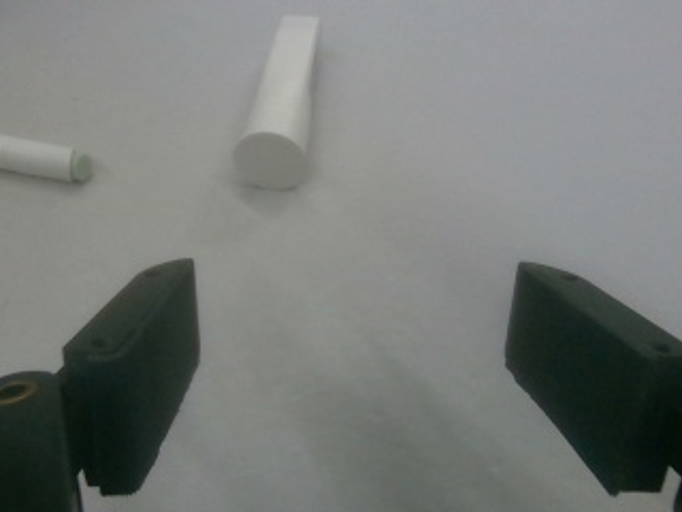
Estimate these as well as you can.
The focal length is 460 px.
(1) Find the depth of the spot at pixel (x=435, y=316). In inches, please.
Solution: 5.9
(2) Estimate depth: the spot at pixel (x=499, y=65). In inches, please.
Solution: 8.9
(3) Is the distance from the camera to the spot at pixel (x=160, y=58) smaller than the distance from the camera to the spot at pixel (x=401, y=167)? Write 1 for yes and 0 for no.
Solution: 0
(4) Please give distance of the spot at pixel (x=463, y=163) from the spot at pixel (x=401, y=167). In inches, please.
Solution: 1.0
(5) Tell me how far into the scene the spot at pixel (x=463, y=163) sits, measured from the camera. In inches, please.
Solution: 7.4
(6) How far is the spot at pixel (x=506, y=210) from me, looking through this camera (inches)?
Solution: 7.0
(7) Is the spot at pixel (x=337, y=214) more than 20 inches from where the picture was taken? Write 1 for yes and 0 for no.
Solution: 0
